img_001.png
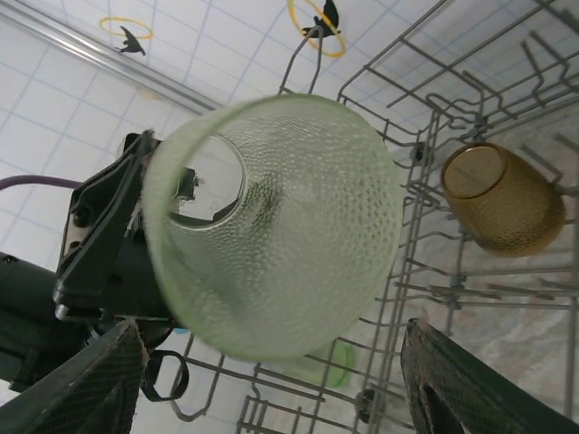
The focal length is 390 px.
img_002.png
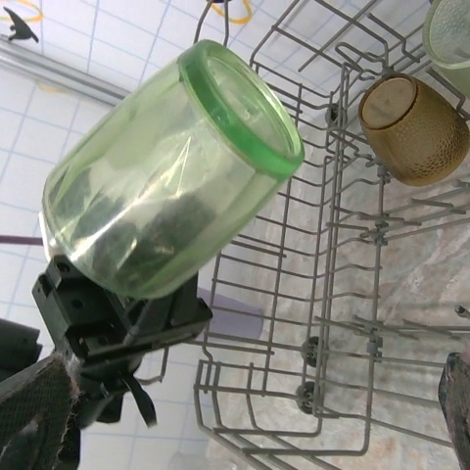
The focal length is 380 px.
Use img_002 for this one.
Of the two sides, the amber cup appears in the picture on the right.
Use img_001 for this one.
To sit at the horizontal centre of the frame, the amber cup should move left.
